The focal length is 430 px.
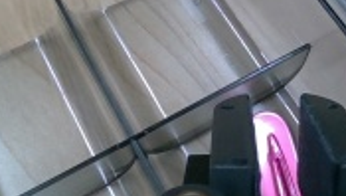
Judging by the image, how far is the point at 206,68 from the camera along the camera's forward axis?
0.153 meters

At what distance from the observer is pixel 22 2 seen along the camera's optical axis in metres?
0.150

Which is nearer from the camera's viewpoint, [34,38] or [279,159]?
[279,159]

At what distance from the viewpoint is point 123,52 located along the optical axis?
0.517 ft

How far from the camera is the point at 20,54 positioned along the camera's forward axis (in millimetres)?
160

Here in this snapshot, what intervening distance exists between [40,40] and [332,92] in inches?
4.14

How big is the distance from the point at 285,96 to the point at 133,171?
56 mm

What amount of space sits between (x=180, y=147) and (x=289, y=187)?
40 millimetres

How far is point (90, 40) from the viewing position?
16.0 centimetres

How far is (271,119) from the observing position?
0.447 ft

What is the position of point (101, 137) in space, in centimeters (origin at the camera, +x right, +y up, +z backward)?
(-2.3, -1.3, -14.6)

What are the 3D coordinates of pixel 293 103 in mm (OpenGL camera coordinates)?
(41, -2, -143)

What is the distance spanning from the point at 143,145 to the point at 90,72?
0.140ft

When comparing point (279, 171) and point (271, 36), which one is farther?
point (271, 36)

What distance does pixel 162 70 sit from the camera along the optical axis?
154 mm

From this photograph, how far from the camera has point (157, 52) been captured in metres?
0.156

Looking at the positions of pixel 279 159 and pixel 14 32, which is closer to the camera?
pixel 279 159
